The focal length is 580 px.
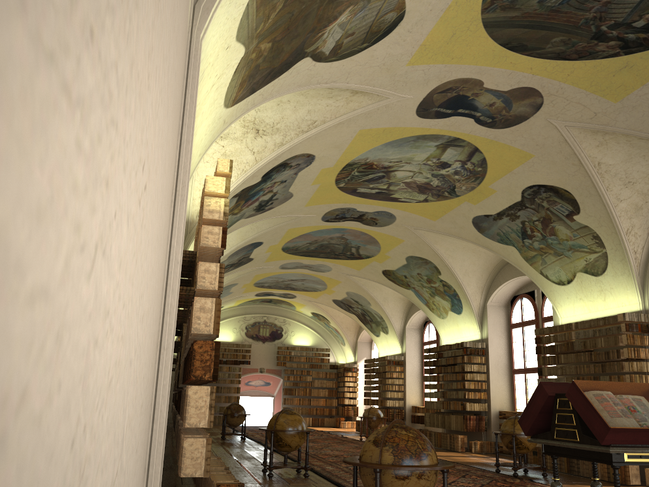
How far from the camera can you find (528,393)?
65.5 ft

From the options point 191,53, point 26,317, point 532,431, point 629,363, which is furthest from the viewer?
point 629,363

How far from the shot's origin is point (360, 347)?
3619 centimetres

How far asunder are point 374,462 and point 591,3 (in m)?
7.32

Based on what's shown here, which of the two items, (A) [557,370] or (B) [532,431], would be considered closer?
(B) [532,431]

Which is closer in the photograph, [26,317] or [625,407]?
[26,317]

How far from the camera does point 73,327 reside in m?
0.60

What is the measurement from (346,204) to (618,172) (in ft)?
24.9

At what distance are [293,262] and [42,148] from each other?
2516cm

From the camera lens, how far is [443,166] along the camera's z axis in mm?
14732

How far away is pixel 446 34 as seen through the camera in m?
9.19

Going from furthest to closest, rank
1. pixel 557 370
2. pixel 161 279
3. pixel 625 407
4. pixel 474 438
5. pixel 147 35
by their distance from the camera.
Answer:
pixel 474 438
pixel 557 370
pixel 625 407
pixel 161 279
pixel 147 35

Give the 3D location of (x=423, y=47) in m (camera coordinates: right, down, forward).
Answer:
(1.61, -3.18, 9.44)

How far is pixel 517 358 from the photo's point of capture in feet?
68.3

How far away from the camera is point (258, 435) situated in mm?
24890

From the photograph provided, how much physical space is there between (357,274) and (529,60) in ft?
55.2

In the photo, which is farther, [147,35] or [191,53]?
[191,53]

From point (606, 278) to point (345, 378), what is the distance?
2241 cm

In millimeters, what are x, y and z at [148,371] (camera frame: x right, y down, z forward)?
(-797, 579, 2609)

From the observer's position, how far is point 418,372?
2848 cm

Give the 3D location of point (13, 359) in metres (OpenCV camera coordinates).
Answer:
(-0.21, 0.08, 0.38)

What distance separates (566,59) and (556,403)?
5.94 meters

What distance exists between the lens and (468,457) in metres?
18.3
